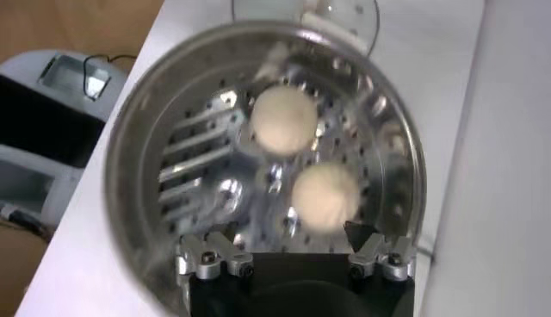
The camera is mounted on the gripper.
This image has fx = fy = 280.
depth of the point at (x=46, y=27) about 1.113 meters
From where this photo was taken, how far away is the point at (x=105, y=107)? about 0.941 meters
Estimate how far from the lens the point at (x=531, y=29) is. about 0.484 meters
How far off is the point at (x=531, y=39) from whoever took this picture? about 0.477 meters
